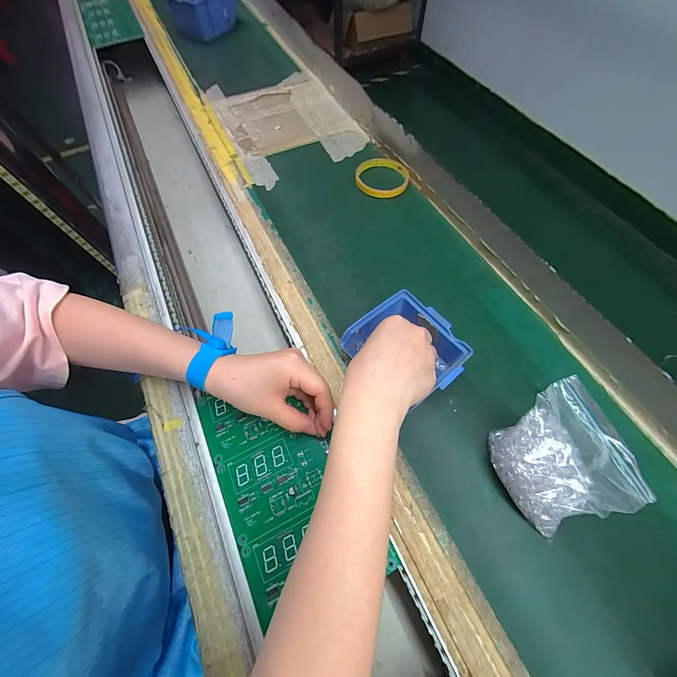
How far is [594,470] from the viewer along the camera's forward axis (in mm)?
238

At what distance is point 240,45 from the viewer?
72.1cm

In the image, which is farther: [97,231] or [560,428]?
[97,231]

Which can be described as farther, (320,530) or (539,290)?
(539,290)

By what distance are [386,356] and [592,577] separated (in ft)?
0.832

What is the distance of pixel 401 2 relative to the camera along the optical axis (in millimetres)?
1652

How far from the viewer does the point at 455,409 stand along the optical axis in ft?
1.023

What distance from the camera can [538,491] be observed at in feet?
0.780

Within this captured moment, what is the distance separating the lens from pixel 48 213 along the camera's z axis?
0.622m

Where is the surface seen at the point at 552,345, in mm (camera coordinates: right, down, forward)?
(247, 8, 341)

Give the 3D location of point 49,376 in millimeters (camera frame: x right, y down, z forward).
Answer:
(-276, 36, 283)

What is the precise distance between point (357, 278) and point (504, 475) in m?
0.266

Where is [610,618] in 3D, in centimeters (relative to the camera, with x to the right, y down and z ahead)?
(21.3, 22.0, 23.2)

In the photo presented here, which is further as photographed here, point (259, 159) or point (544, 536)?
point (259, 159)

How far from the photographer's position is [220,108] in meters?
0.583

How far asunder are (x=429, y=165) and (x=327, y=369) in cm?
33.4

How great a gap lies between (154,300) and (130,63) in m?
0.929

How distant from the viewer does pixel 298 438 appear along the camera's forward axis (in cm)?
31.0

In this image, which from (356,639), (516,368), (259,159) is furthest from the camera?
(259,159)

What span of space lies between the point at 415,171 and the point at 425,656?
0.608 m

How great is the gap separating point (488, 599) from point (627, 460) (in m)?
0.164

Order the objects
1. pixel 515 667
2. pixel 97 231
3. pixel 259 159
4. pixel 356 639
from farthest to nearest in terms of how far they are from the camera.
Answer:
1. pixel 97 231
2. pixel 259 159
3. pixel 515 667
4. pixel 356 639

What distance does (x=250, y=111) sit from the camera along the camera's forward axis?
578mm
